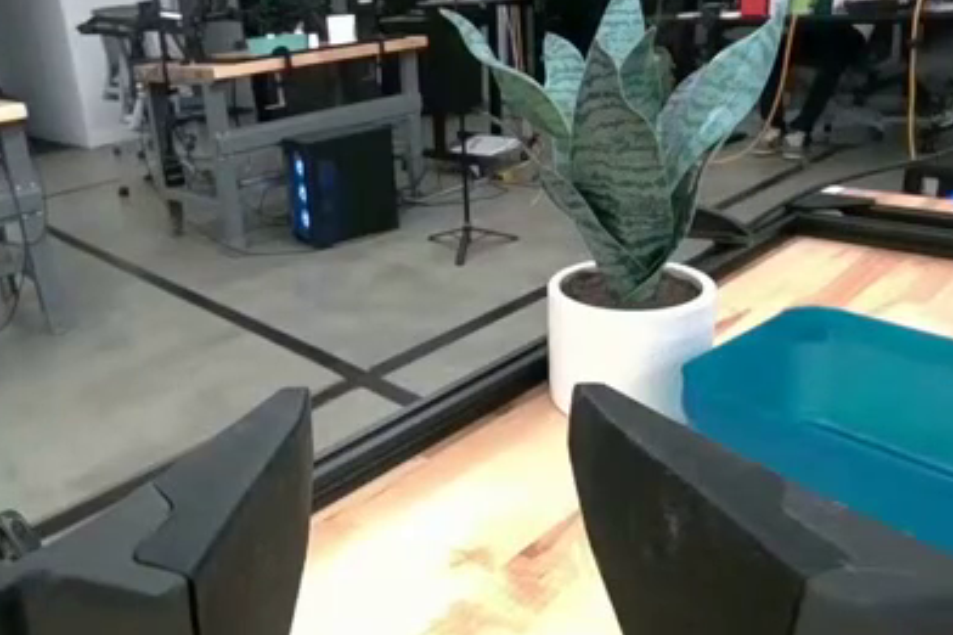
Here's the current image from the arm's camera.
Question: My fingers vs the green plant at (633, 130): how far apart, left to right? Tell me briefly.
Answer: Probably 11.1 cm to the right.

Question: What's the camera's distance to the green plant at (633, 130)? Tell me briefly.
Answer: About 37.5 cm.

